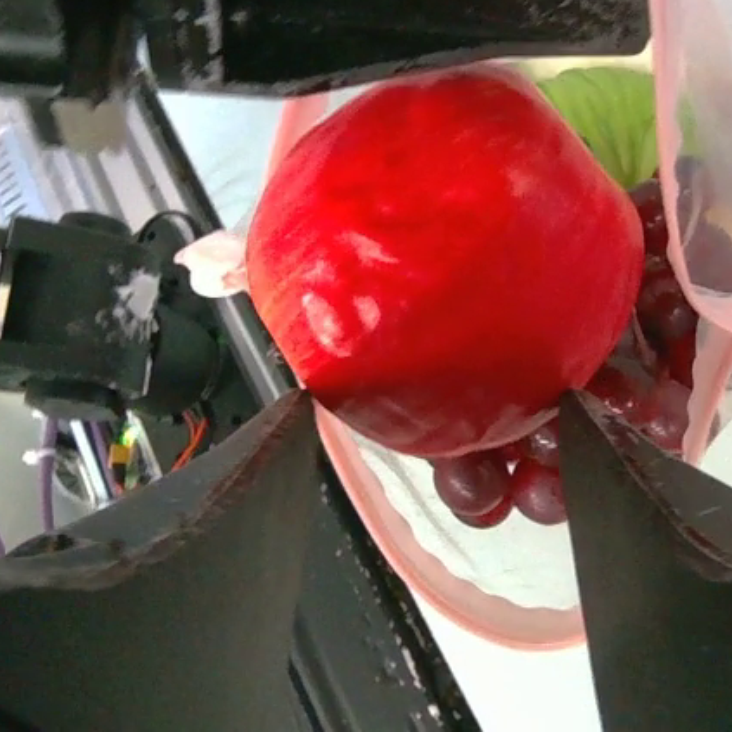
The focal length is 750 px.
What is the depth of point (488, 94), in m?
0.133
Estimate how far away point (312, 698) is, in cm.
37.5
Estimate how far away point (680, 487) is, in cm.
9.3
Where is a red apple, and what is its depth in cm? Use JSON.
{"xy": [447, 234], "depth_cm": 12.4}
